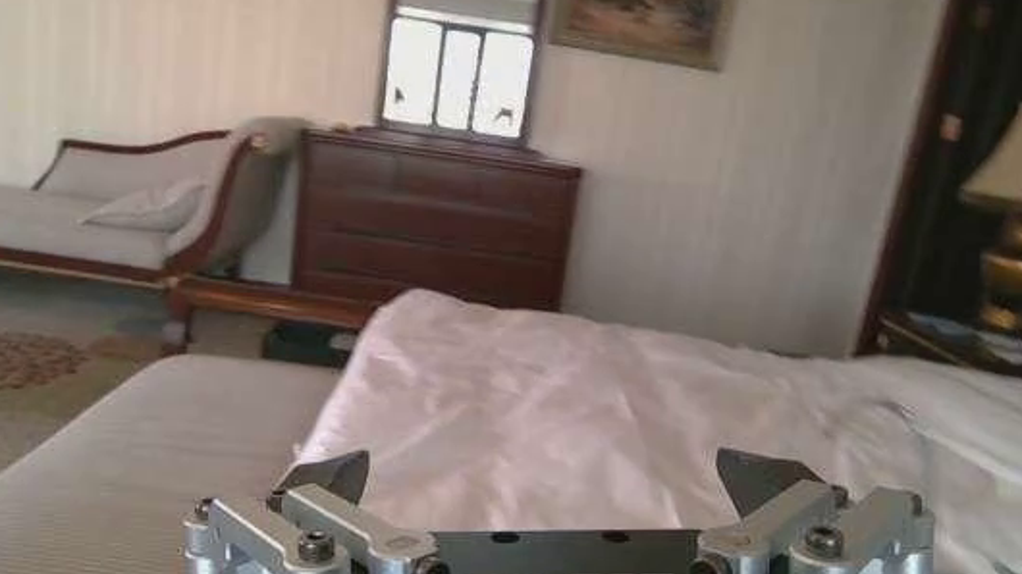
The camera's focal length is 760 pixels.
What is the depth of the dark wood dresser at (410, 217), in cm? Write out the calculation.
Real span ≈ 112.0 cm
Opposite edges: (298, 209), (569, 230)
Apparent span = √((569 − 298)² + (230 − 209)²) = 272 px
Distance from the camera = focal length × real span ÷ apparent span = 760 × 112.0 ÷ 272 = 312.9 cm
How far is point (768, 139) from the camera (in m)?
3.592
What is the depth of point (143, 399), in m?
1.388
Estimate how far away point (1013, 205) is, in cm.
237.5
